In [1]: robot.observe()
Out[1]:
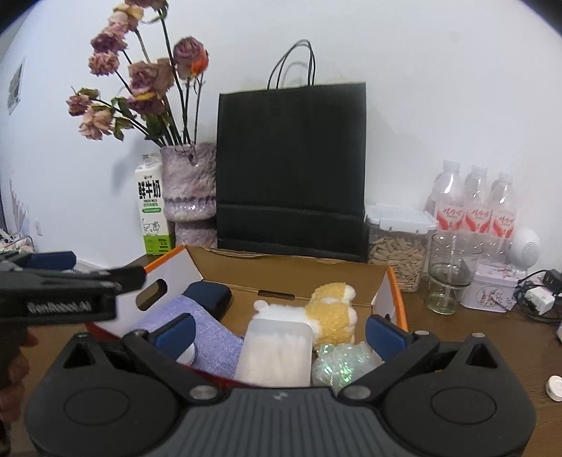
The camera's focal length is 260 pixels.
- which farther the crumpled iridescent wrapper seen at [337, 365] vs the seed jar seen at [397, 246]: seed jar
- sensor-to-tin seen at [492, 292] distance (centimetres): 31.8
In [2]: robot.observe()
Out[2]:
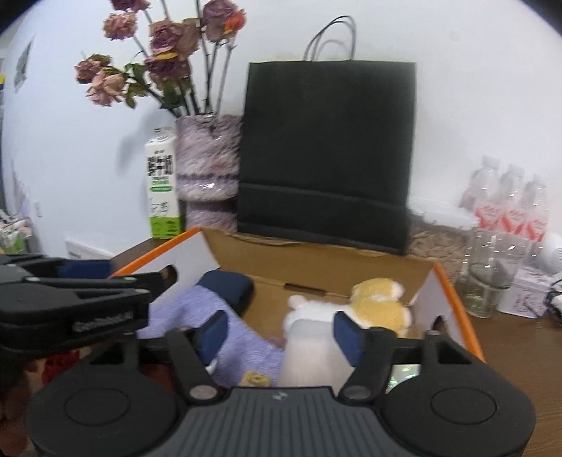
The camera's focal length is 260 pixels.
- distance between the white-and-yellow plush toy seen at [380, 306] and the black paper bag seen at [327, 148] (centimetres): 22.4
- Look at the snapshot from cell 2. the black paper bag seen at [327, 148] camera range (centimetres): 33.4
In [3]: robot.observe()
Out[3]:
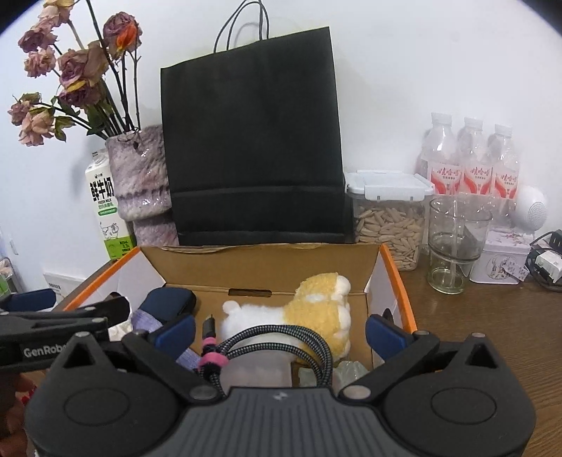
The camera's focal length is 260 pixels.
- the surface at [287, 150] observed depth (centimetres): 30.0
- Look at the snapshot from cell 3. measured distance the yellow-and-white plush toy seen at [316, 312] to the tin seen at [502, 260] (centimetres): 28.6
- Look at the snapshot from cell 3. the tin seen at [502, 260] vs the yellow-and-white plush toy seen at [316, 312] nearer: yellow-and-white plush toy
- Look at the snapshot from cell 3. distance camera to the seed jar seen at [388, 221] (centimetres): 31.4
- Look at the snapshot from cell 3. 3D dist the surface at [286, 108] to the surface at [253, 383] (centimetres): 28.3
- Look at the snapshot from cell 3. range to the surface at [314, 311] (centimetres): 20.8
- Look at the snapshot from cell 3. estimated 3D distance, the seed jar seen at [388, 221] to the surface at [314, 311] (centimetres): 17.5
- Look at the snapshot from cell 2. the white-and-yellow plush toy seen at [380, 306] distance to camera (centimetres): 22.3
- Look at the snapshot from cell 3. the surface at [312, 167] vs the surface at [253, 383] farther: surface at [312, 167]
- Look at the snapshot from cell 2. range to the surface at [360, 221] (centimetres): 35.0
